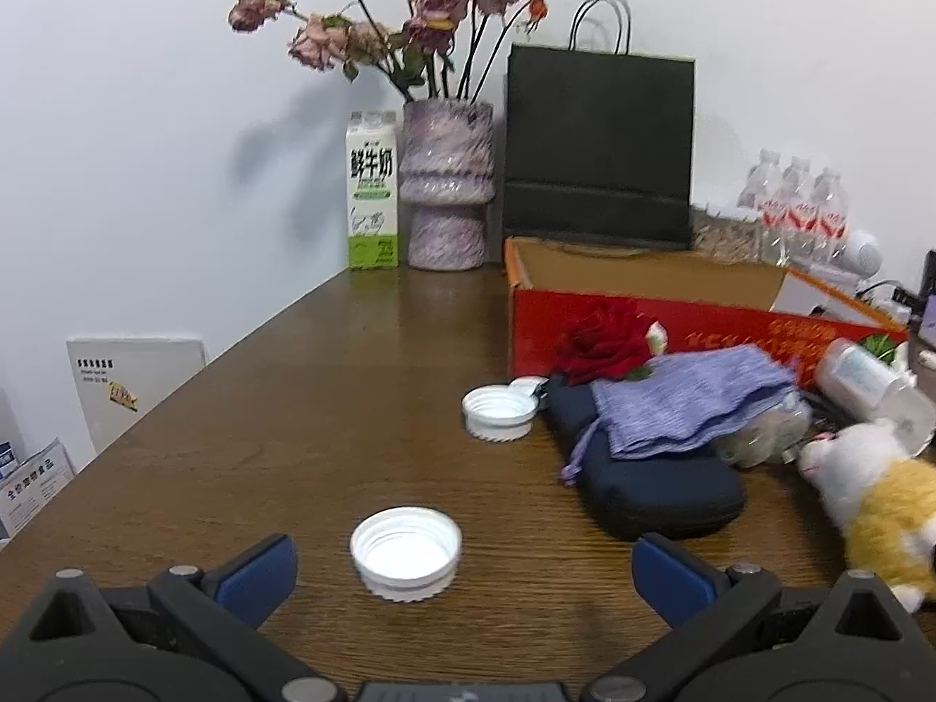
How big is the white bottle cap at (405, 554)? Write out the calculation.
Actual size ≈ 4.0 cm
Edges: (351, 554), (459, 554)
Size in pixels = 459 - 351 = 108 px
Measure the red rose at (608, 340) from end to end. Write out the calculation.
Actual size ≈ 4.9 cm
Edges: (559, 346), (645, 336)
Size in pixels = sqrt((645 - 559)^2 + (346 - 336)^2) = 87 px
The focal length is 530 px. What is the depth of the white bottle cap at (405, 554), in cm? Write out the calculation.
Distance from the camera = focal length * actual size / size in pixels = 530 * 4.0 / 108 = 19.6 cm
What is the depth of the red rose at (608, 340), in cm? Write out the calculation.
Distance from the camera = focal length * actual size / size in pixels = 530 * 4.9 / 87 = 29.9 cm
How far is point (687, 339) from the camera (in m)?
0.325
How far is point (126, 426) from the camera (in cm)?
104.4
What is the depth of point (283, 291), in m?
0.875
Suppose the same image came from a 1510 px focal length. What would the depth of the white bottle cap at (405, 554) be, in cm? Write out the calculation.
Distance from the camera = focal length * actual size / size in pixels = 1510 * 4.0 / 108 = 55.9 cm
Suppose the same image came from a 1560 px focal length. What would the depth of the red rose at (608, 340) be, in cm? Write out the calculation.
Distance from the camera = focal length * actual size / size in pixels = 1560 * 4.9 / 87 = 87.9 cm
